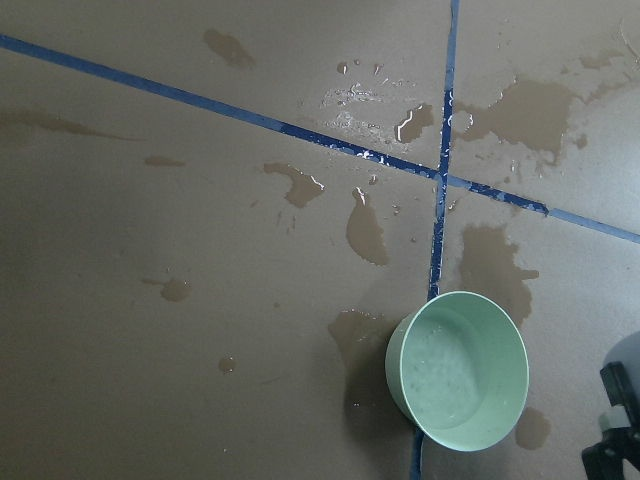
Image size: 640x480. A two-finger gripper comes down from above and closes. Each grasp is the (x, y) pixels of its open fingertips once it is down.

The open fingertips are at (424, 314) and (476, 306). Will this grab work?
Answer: No

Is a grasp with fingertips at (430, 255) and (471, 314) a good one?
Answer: No

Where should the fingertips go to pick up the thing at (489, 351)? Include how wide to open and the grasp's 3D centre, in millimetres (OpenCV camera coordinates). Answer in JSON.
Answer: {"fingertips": [[445, 338], [447, 282]], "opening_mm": 48, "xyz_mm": [107, 58, 396]}

